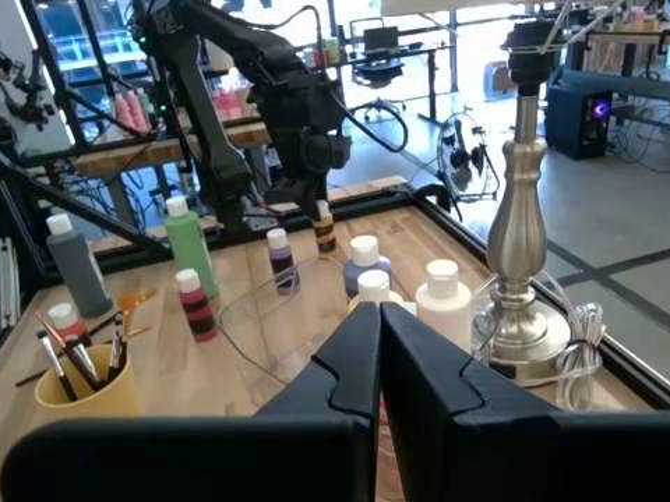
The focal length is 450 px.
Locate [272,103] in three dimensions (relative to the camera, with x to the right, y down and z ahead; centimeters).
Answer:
(-8.5, -20.2, 62.4)

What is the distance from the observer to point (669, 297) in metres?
1.81

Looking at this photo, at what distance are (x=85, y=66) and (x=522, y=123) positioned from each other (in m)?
2.47

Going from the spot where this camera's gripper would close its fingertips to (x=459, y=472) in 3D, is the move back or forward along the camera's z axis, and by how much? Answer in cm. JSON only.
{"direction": "back", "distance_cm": 5.0}

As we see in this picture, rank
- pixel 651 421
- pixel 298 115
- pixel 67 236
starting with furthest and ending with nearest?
pixel 67 236
pixel 298 115
pixel 651 421

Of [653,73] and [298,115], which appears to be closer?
[298,115]

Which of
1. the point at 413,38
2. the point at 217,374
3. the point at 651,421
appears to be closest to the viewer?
the point at 651,421

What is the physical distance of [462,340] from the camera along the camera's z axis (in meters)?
0.41

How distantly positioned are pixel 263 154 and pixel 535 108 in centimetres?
145.9

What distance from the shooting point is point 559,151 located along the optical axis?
3.33 metres

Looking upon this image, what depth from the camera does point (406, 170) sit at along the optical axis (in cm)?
329.8

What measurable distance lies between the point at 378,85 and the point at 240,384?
3.88m

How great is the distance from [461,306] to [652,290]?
1919 mm

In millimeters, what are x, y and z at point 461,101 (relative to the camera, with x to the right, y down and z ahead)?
(1277, -1518, 4569)

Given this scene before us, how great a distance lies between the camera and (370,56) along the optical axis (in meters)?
3.72

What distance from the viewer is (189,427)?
3.5cm

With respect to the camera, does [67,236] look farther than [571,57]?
No

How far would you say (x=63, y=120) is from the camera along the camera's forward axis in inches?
68.41

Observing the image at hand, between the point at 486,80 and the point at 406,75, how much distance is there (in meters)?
0.89

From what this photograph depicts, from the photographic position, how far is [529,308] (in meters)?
0.48

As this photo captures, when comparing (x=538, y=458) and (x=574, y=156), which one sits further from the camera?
(x=574, y=156)

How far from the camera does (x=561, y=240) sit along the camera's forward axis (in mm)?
2328

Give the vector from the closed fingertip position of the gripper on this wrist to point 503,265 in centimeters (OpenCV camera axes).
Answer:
(16.0, -0.3, 35.5)

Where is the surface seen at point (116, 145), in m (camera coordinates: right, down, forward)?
(-0.809, -0.390, 1.692)

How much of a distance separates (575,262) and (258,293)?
6.224ft

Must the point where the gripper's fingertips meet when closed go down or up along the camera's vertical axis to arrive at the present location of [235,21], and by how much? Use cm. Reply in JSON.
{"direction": "up", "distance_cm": 35.1}

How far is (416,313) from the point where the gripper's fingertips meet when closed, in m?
0.30
